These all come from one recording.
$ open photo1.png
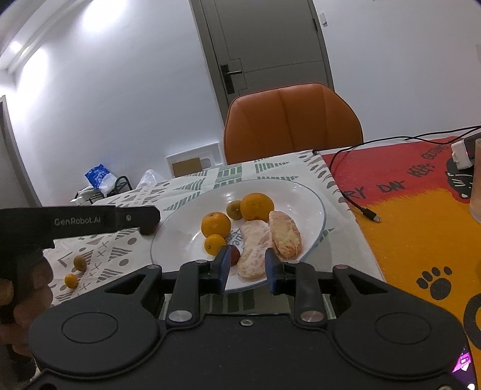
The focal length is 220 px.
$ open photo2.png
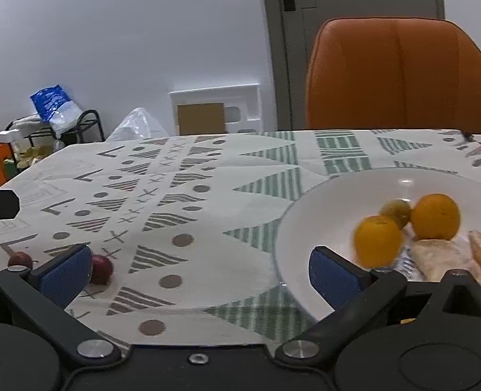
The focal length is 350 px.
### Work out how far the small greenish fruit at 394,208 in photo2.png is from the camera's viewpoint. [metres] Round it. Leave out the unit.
0.27

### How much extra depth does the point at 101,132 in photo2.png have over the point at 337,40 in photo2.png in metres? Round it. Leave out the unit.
1.25

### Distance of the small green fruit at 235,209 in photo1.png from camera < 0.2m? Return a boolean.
False

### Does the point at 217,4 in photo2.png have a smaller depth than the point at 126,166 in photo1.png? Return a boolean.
True

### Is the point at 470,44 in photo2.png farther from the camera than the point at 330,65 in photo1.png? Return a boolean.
False

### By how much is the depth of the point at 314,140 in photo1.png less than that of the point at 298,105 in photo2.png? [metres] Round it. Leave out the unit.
0.93

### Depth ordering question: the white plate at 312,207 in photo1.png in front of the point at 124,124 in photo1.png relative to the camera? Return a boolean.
True

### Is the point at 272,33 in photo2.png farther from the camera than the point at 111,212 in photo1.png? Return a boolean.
True

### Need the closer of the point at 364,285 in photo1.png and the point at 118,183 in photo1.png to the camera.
point at 364,285 in photo1.png

